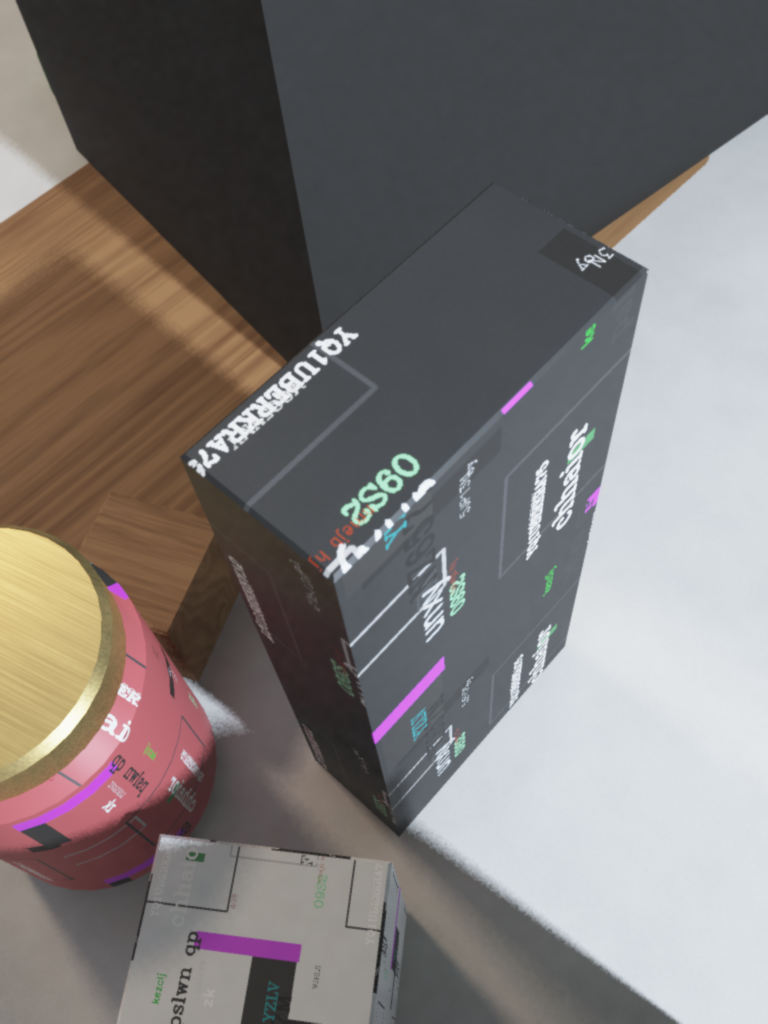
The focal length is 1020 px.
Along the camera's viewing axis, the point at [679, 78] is 389 millimeters out.
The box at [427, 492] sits 165 millimeters from the camera.
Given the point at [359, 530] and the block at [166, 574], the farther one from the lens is the block at [166, 574].
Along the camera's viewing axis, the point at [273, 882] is 239 millimeters out.
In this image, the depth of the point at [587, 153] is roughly 383 millimeters.
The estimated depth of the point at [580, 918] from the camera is 298 millimeters.
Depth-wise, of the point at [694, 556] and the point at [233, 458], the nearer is the point at [233, 458].
